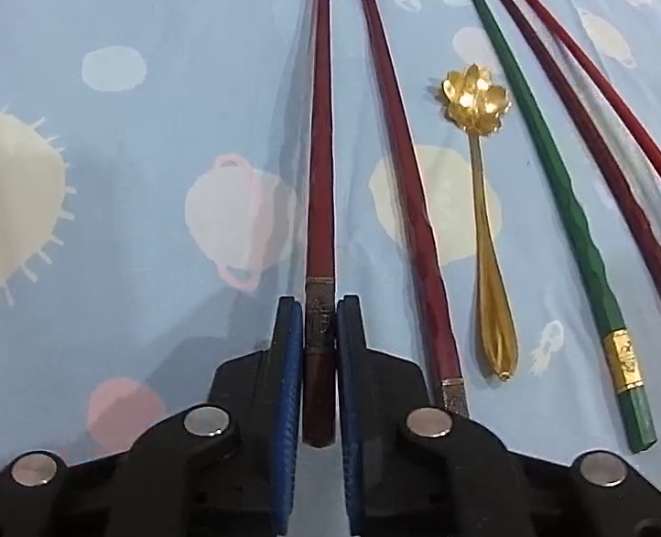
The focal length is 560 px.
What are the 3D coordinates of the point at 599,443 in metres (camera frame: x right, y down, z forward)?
(0.080, 0.056, 0.152)

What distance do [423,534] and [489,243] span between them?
120 mm

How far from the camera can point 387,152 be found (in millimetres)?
186

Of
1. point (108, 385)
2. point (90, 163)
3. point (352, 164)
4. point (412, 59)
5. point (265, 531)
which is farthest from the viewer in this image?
point (412, 59)

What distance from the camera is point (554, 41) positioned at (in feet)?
0.795

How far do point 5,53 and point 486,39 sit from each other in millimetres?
201

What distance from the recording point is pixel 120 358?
0.441 feet

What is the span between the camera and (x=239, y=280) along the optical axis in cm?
15.3

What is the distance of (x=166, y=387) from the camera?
13.5 centimetres

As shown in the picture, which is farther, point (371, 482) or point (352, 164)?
point (352, 164)

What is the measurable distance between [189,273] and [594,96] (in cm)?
19.5

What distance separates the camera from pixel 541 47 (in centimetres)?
23.3

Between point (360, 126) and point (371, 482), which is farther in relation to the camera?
point (360, 126)

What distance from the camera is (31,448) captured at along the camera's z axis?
118 millimetres

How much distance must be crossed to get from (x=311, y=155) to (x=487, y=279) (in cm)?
6.7

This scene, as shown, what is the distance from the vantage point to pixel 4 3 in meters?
0.178

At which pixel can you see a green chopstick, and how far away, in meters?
[572,205], 0.189 meters

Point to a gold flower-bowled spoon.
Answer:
[494,316]

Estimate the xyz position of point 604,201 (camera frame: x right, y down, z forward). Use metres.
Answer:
(0.106, -0.022, 0.199)
